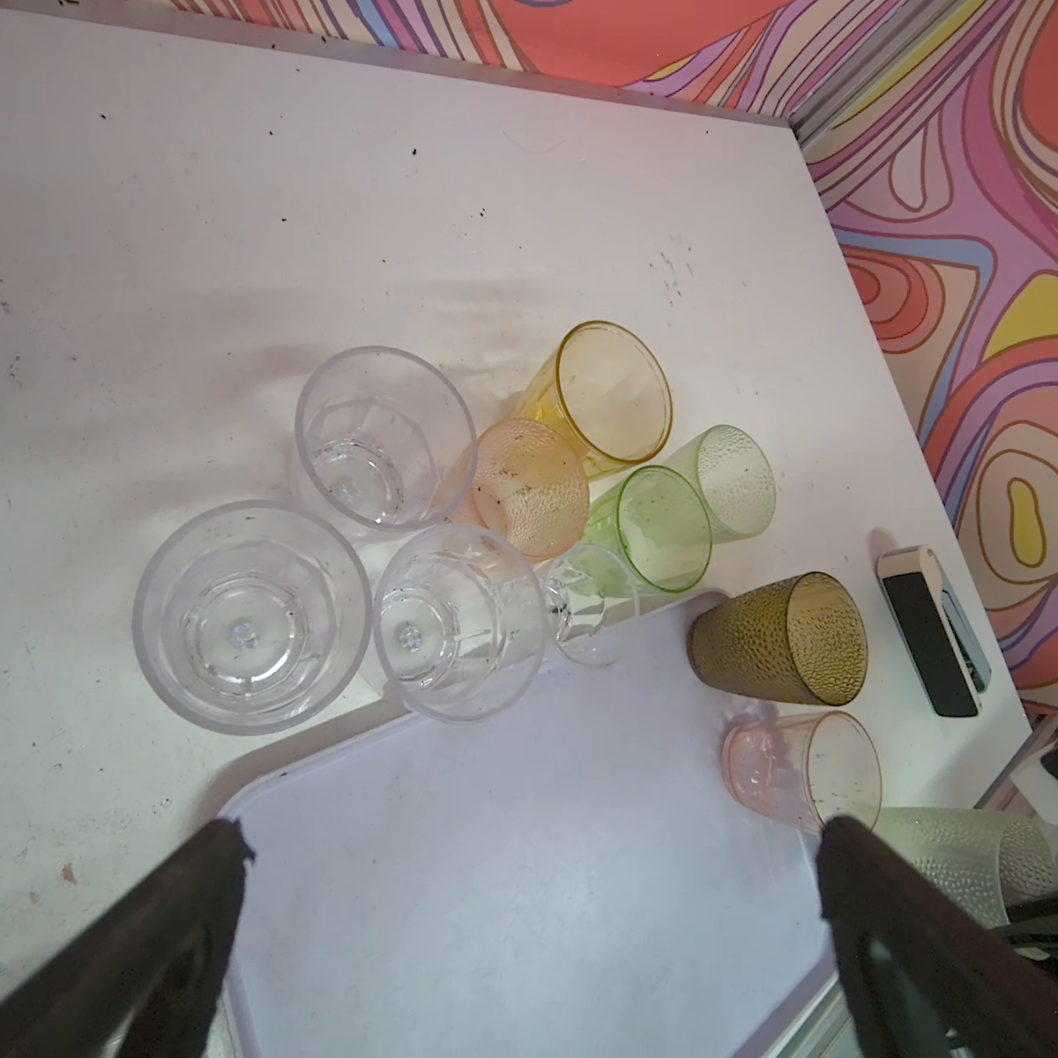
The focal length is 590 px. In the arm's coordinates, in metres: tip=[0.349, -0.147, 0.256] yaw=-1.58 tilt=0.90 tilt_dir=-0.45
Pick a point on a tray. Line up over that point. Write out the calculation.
Tray: at (522, 887)
Spot straight below the gripper: (294, 776)
Error right in the picture ≈ 0.130 m
Error up in the picture ≈ -0.059 m
Picture right, in the arm's axes = (cos(yaw), sin(yaw)) = (cos(-1.58), sin(-1.58)) = (-0.009, -1.000)
Picture up, in the arm's axes = (-sin(yaw), cos(yaw)) = (1.000, -0.009)
Move = error right × picture right + error up × picture up = 0.130 × (-0.009, -1.000) + (-0.059) × (1.000, -0.009) = (-0.060, -0.129) m
Target = tip + move = (0.349, -0.147) + (-0.060, -0.129) = (0.289, -0.276) m
Length of the move = √((-0.060)² + (-0.129)²) = 0.142 m
Lined up before moving (within 0.02 m)? 0.142 ≥ 0.02, so no
